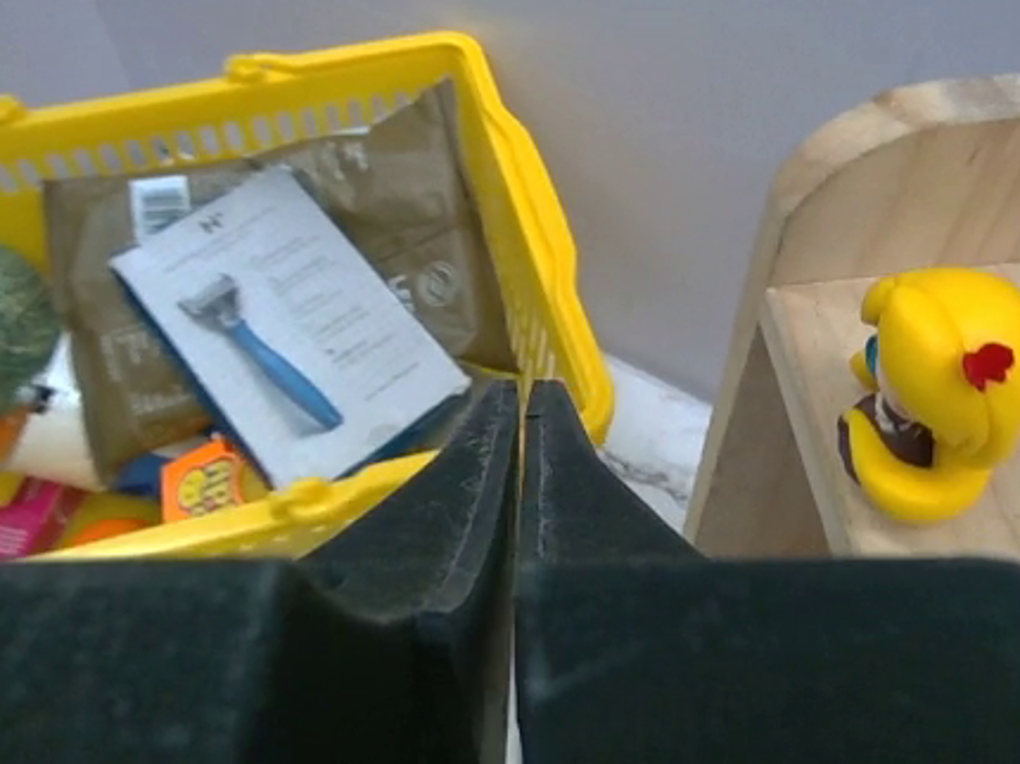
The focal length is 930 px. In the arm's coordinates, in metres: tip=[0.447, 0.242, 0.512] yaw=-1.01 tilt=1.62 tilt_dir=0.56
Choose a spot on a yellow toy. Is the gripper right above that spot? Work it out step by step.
Yellow toy: at (954, 366)
Spot straight below the gripper: (529, 569)
Offset right in the picture ≈ 0.075 m
Offset up in the picture ≈ 0.012 m
Picture right, in the arm's axes = (cos(yaw), sin(yaw)) = (cos(-1.01), sin(-1.01)) = (0.532, -0.847)
Picture up, in the arm's axes = (-sin(yaw), cos(yaw)) = (0.847, 0.532)
Move = offset right * picture right + offset up * picture up = 0.075 * (0.532, -0.847) + 0.012 * (0.847, 0.532) = (0.050, -0.057) m
Target = tip + move = (0.447, 0.242) + (0.050, -0.057) = (0.497, 0.185) m
Distance to move = sqrt(0.050^2 + (-0.057)^2) = 0.076 m
Lined up (within 0.02 m)? 0.076 >= 0.02, so no
